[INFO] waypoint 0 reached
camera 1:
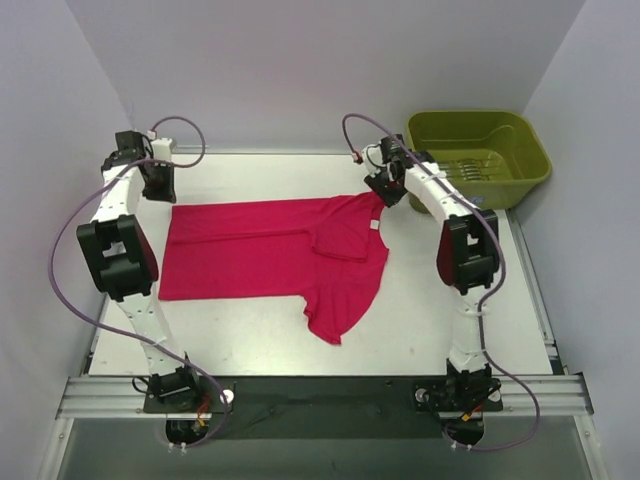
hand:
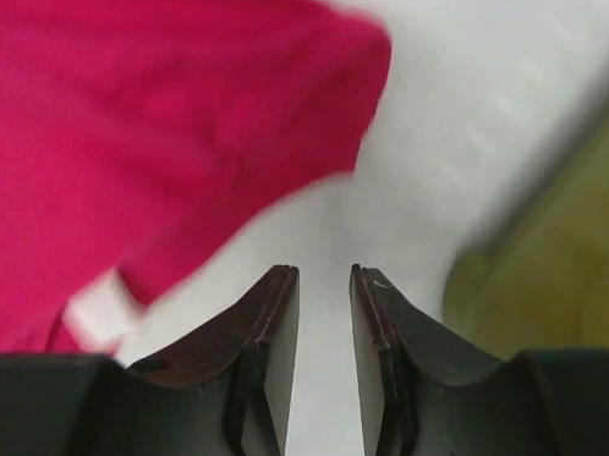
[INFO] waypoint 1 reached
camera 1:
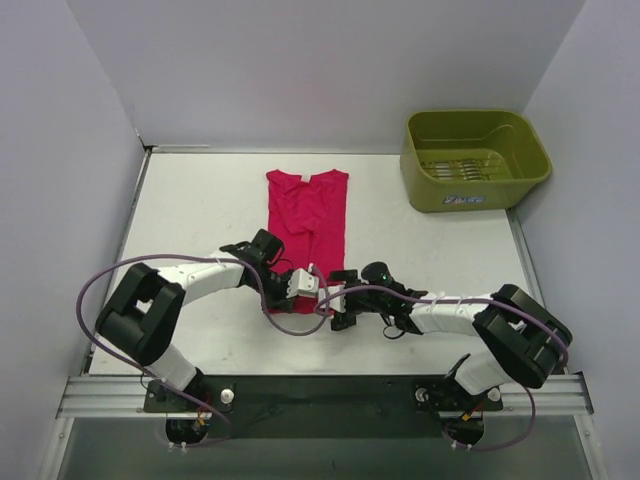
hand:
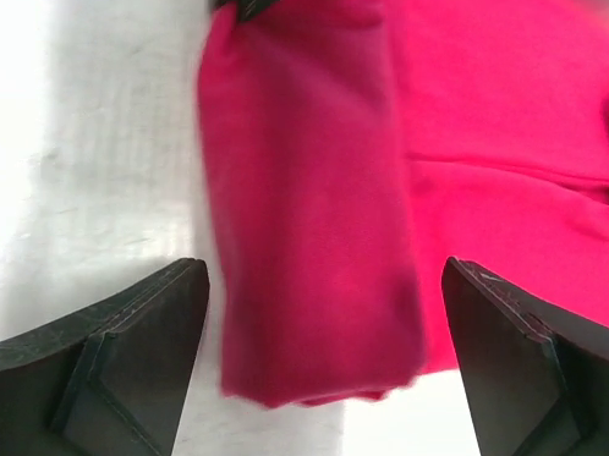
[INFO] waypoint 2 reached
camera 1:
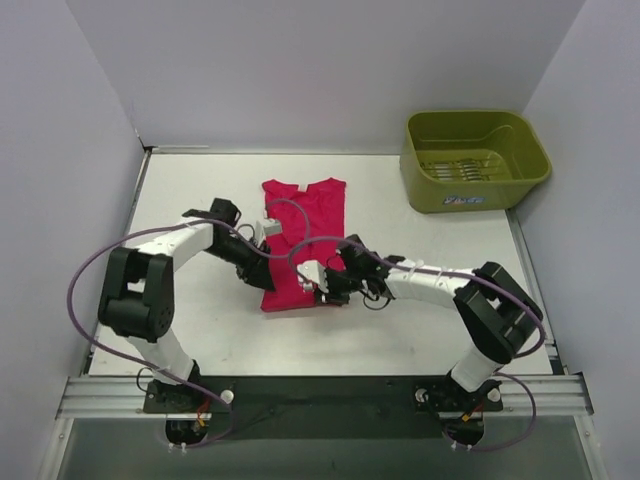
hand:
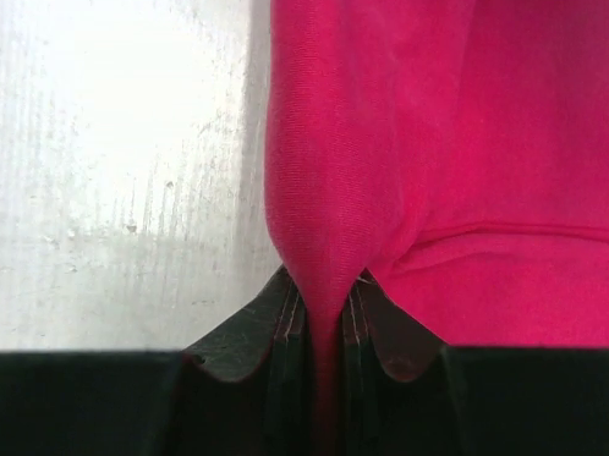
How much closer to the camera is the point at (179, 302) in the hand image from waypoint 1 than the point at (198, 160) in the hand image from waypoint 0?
35mm
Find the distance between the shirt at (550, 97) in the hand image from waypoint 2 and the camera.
Approx. 180mm
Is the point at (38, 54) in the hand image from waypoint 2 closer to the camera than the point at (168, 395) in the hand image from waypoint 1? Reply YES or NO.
NO
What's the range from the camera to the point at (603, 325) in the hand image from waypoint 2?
Approx. 176mm
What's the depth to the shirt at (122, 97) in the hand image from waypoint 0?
Approx. 152mm
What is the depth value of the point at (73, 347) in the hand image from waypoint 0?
Approx. 185mm
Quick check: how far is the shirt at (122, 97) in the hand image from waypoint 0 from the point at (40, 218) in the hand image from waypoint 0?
Approx. 50mm
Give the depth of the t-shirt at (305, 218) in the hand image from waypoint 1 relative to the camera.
Approx. 156mm
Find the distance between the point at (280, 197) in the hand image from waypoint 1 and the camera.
Approx. 159mm
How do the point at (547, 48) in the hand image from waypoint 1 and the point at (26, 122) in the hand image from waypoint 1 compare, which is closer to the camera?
The point at (26, 122) in the hand image from waypoint 1
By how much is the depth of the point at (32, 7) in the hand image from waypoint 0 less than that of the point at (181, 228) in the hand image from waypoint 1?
29mm
